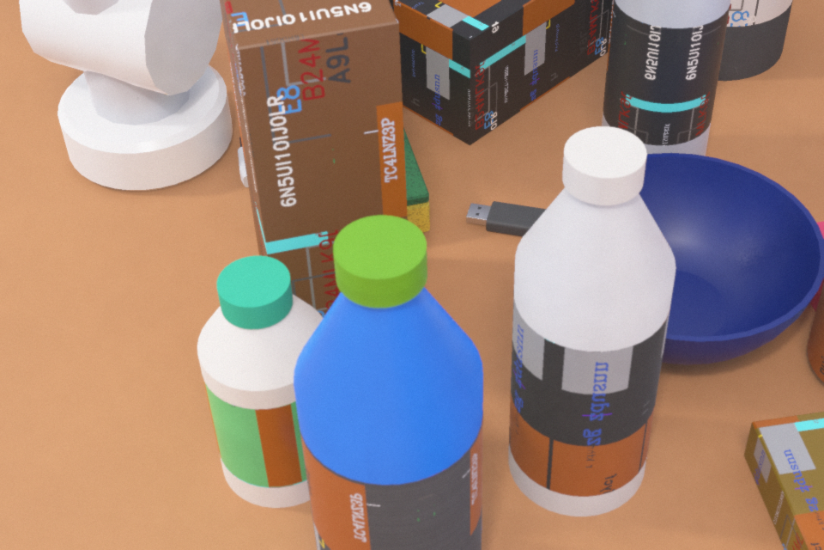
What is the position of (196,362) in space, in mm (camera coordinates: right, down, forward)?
(-109, 44, 653)

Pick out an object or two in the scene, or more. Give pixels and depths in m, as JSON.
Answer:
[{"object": "bottle", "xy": [257, 380], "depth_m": 0.530}]

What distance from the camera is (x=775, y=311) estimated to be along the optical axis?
641 millimetres

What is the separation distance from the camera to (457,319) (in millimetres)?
668

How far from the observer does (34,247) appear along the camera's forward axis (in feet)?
2.356

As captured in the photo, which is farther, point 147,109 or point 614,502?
point 147,109

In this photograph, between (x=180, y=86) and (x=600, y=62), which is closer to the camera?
(x=180, y=86)

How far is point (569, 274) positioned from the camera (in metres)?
0.488

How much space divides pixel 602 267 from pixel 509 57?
0.298 metres

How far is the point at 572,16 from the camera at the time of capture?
78.2 centimetres

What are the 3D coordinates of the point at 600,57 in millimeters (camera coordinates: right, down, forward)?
(121, -140, 830)

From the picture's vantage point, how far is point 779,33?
2.632ft

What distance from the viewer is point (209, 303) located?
682 mm

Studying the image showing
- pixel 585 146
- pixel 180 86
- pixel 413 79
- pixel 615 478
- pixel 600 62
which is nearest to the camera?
pixel 585 146

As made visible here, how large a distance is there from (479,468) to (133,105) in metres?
0.351

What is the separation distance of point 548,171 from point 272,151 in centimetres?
24.5

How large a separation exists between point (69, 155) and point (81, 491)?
240mm

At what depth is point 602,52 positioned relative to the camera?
32.66 inches
